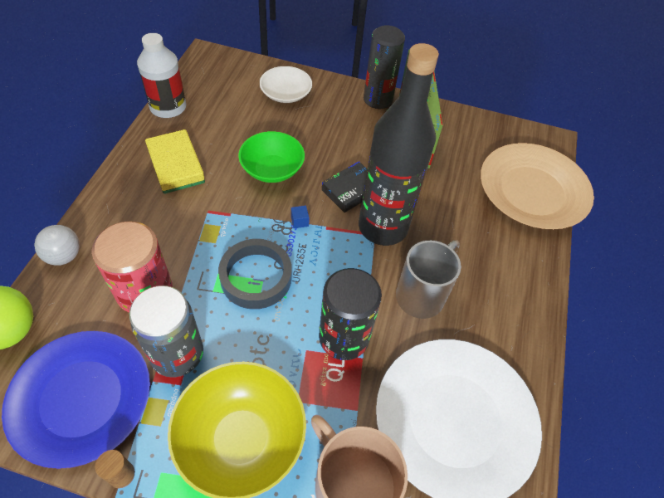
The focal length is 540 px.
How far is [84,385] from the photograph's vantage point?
2.127ft

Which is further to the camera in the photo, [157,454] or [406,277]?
[406,277]

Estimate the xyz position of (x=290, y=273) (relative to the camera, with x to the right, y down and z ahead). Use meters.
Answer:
(-0.056, 0.033, 0.730)

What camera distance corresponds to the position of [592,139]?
2.20 m

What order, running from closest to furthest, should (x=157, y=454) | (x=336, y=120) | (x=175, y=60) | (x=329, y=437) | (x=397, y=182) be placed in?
(x=329, y=437) → (x=157, y=454) → (x=397, y=182) → (x=175, y=60) → (x=336, y=120)

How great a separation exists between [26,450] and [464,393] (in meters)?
0.51

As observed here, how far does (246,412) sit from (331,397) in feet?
0.34

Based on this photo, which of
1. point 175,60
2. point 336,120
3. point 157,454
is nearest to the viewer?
point 157,454

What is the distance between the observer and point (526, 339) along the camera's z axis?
2.375ft

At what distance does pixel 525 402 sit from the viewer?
659 mm

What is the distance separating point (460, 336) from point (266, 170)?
388 mm

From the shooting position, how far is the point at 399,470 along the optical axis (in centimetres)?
57.1

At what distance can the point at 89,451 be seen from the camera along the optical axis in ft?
1.97

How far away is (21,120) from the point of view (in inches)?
81.13

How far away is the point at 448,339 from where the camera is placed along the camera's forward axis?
0.70 metres

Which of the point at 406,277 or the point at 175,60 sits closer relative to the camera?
the point at 406,277

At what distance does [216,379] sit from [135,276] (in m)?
0.15

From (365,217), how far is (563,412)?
1119mm

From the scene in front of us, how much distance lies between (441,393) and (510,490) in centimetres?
12.9

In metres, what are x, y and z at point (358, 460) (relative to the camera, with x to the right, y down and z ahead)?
(0.031, 0.240, 0.620)

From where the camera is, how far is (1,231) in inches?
69.96

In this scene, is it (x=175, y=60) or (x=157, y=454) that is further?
(x=175, y=60)

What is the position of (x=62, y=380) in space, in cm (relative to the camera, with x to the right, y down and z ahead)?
(-32.1, 15.7, 65.0)
